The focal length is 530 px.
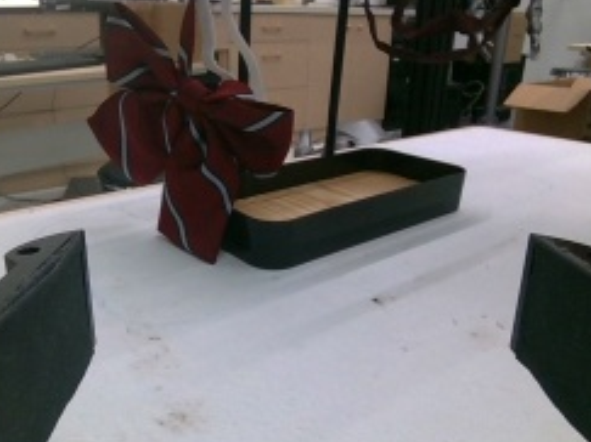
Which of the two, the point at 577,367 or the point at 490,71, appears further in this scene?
the point at 490,71

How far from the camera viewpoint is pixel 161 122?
1.049 feet

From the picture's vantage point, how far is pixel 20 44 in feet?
7.16

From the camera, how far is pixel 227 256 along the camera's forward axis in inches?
12.49

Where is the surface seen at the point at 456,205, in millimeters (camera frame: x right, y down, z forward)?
(119, -12, 405)

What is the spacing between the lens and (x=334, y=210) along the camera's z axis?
1.036 feet

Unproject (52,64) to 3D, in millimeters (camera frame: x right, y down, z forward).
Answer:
(-705, -455, 1475)

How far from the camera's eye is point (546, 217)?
1.336ft

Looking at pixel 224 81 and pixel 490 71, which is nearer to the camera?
pixel 224 81

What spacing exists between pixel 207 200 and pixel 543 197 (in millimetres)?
296

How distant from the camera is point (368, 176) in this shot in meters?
0.45

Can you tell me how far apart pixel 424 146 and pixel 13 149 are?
61.30 inches

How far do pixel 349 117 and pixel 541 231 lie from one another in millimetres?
3153

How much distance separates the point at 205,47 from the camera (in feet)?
0.97

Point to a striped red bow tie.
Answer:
(190,139)

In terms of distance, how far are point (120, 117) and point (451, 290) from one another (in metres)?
0.22

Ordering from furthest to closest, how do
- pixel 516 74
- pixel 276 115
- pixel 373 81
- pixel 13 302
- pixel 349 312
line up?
pixel 516 74 > pixel 373 81 > pixel 276 115 > pixel 349 312 > pixel 13 302

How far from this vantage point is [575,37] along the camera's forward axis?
3963mm
